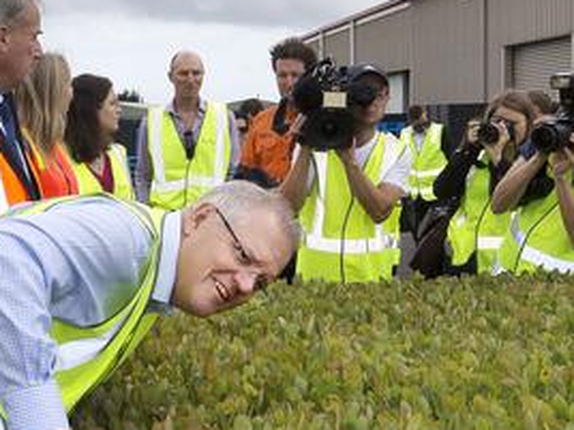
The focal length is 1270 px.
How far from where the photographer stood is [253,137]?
730cm

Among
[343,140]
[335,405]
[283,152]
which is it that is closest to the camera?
[335,405]

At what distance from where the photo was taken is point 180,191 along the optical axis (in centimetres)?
775

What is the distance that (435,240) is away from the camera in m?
7.21

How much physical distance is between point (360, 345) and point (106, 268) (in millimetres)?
1269

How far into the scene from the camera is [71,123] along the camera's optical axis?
6721 mm

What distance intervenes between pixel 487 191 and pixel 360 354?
2.76 m

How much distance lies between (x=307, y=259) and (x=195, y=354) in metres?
2.60

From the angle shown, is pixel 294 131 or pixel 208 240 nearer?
pixel 208 240

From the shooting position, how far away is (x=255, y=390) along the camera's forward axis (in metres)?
3.13

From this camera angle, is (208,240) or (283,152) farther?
(283,152)

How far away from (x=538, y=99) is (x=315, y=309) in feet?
6.78

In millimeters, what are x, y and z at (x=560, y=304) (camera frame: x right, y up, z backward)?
(923, -305, -4246)

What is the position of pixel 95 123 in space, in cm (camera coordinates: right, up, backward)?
(-98, 47, -670)

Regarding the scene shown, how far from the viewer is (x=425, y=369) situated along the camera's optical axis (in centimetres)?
322

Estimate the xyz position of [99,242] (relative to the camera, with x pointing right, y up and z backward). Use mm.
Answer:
(-365, -55, -2545)

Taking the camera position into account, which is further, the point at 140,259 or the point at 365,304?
the point at 365,304

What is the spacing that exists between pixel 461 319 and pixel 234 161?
358 cm

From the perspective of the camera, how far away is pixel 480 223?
20.3ft

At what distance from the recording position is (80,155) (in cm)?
675

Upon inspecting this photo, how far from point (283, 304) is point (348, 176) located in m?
1.19

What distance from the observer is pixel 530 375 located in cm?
310

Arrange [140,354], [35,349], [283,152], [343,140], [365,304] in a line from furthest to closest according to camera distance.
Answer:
[283,152] → [343,140] → [365,304] → [140,354] → [35,349]
